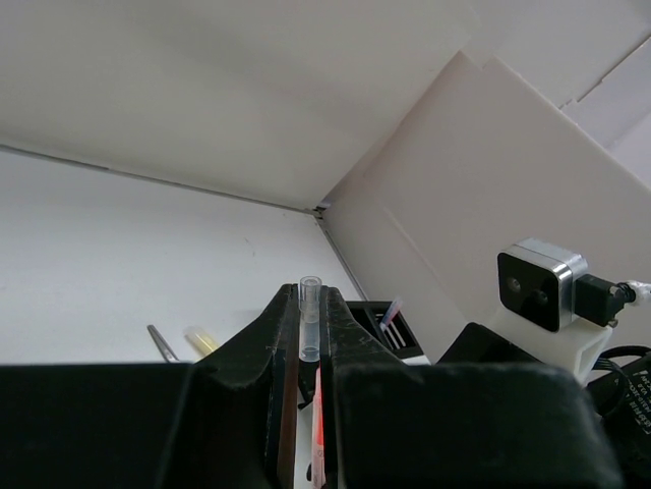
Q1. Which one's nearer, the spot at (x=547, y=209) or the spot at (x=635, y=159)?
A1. The spot at (x=547, y=209) sits closer.

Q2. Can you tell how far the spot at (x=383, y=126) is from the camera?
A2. It's 35.5 in away.

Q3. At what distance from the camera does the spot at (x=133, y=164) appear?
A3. I'd say 27.1 in.

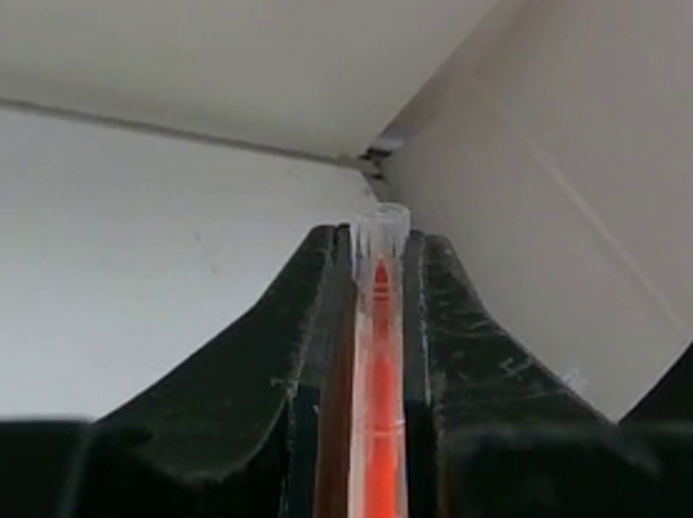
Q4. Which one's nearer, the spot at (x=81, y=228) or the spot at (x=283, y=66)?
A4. The spot at (x=81, y=228) sits closer.

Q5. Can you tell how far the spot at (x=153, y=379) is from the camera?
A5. It's 26.0 in away.

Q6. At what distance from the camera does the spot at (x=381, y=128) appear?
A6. I'd say 40.4 in.

